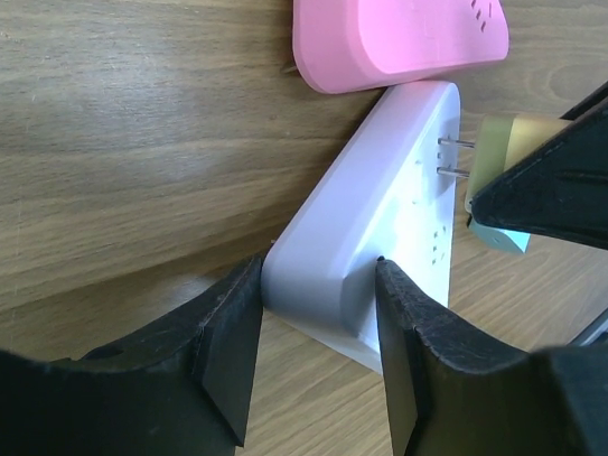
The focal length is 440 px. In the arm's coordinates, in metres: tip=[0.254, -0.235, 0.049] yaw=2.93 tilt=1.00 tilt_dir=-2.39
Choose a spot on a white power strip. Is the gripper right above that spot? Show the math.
White power strip: at (382, 202)
Spot straight below the gripper: (319, 266)
Offset right in the picture ≈ 0.021 m
Offset up in the picture ≈ 0.022 m
Picture right, in the arm's axes = (cos(yaw), sin(yaw)) = (cos(2.93), sin(2.93)) = (-0.978, 0.210)
Picture up, in the arm's axes = (-sin(yaw), cos(yaw)) = (-0.210, -0.978)
Move = offset right * picture right + offset up * picture up = 0.021 * (-0.978, 0.210) + 0.022 * (-0.210, -0.978) = (-0.025, -0.017) m
New position = tip + move = (0.254, -0.235) + (-0.025, -0.017) = (0.229, -0.252) m
Length of the move = sqrt((-0.025)^2 + (-0.017)^2) = 0.030 m
Lined up (within 0.02 m)? 0.030 >= 0.02, so no
